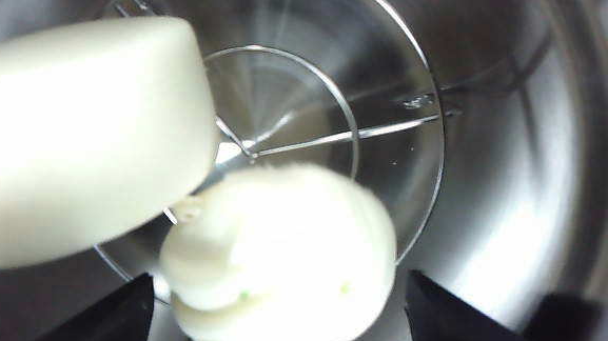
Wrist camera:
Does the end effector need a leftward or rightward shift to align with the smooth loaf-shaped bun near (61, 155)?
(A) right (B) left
(B)
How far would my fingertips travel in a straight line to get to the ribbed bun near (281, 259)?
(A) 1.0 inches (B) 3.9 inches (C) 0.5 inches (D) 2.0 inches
(C)
